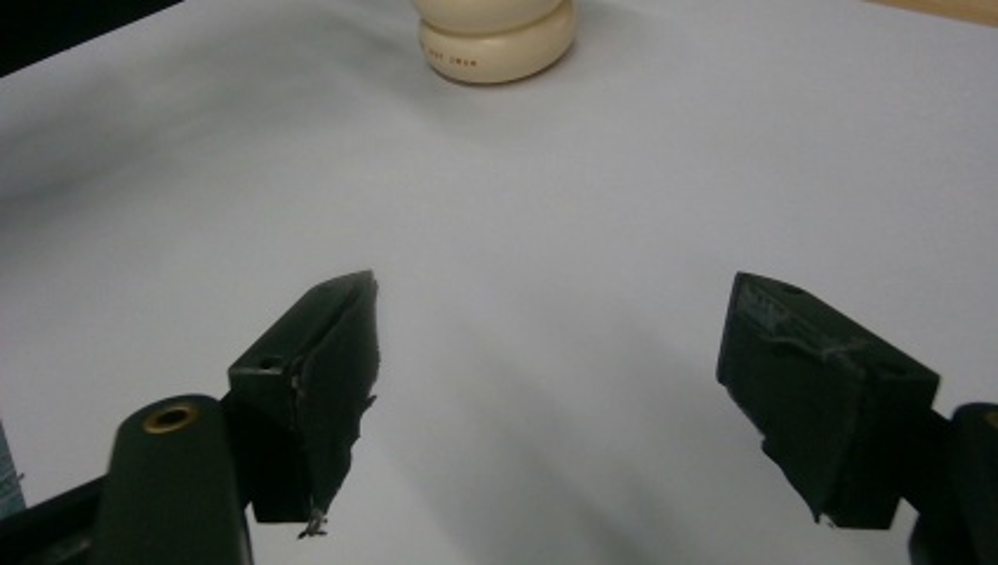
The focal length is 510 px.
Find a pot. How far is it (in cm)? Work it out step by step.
Location: (495, 41)
Edge pixels: (420, 42), (570, 42)
Size in pixels = 570 - 420 = 150 px
Physical size ≈ 9.3 cm
Distance from the camera = focal length × physical size / size in pixels = 510 × 9.3 / 150 = 31.6 cm
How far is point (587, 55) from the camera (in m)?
0.327
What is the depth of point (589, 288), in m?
0.217
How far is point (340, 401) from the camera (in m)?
0.077
